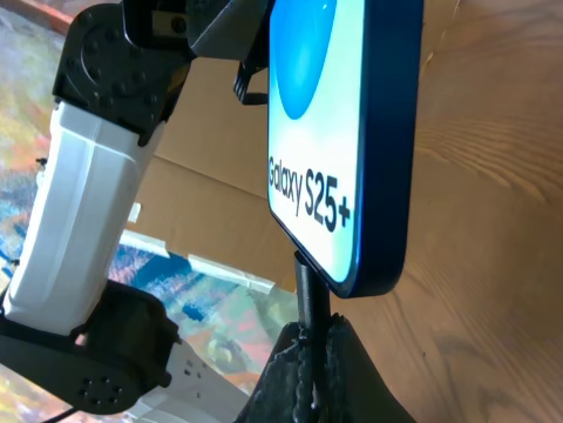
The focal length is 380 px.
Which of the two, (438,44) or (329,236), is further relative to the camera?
(438,44)

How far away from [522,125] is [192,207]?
2.289 feet

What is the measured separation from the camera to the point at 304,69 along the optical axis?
0.074 metres

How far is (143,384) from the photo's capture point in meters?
0.325

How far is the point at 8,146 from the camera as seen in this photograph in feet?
2.941

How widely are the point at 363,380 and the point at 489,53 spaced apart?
0.727 metres

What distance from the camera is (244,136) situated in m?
0.882

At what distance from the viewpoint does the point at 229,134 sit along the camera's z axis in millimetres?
879

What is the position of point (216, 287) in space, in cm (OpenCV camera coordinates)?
(-16.6, 19.6, 99.9)

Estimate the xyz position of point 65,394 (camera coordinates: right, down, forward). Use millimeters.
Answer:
(-165, 140, 300)

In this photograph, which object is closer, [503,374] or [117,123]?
[117,123]

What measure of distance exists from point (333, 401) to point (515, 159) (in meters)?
0.523

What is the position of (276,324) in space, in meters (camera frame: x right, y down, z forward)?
(-0.012, 0.307, 1.037)

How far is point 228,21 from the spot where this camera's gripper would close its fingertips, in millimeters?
98

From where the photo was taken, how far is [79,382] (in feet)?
0.986

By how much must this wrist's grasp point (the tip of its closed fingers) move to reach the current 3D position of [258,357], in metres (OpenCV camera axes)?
(-0.067, 0.368, 0.960)

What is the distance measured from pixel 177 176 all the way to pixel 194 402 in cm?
62.0

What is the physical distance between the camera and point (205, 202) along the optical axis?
922 millimetres

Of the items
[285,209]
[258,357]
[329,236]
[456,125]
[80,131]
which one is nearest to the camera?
[329,236]

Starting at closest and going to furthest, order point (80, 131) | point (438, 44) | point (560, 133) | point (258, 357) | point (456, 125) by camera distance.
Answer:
point (80, 131), point (560, 133), point (456, 125), point (438, 44), point (258, 357)

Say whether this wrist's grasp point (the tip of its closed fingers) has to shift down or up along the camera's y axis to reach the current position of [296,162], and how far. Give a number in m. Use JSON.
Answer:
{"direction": "up", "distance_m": 0.045}

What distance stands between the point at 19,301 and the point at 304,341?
282 mm

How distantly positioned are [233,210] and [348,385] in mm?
880

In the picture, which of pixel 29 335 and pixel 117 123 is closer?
pixel 117 123

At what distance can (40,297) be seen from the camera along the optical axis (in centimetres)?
28.3

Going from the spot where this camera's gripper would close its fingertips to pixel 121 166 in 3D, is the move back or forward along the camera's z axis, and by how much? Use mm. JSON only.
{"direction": "forward", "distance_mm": 154}

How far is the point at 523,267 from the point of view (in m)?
0.406
